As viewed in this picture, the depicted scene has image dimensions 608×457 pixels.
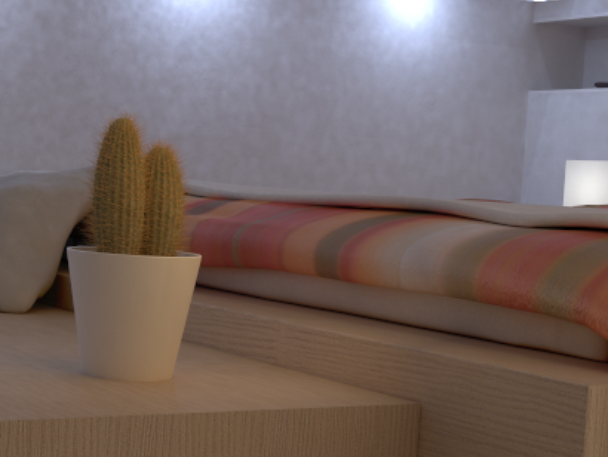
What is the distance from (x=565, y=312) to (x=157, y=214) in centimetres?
42

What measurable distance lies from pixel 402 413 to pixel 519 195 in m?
4.17

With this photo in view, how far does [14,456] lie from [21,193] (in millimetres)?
970

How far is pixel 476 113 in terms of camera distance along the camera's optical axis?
5.26 m

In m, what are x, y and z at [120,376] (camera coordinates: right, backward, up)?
(-0.19, -1.34, -0.15)

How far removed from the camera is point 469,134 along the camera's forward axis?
207 inches

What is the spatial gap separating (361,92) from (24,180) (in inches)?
116

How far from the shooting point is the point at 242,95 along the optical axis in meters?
4.61

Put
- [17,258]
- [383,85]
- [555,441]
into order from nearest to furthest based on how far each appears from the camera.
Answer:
[555,441] → [17,258] → [383,85]

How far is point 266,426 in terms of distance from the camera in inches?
48.8

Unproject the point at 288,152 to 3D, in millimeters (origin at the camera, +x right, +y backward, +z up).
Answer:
(-58, -4738, 273)

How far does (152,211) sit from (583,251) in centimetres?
44

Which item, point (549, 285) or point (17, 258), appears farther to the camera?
point (17, 258)

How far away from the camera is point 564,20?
5.29 meters

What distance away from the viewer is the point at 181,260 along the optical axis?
134 cm

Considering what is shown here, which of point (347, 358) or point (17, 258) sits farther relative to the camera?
point (17, 258)

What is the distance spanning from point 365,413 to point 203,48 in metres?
3.31

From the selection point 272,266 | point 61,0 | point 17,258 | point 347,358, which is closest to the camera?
point 347,358

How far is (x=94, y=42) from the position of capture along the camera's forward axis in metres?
4.25

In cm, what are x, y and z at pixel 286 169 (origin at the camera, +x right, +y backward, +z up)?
(-6, -474, 21)

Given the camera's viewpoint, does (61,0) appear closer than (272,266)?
No

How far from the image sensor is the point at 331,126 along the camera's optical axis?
484 cm

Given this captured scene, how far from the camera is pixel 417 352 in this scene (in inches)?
53.5
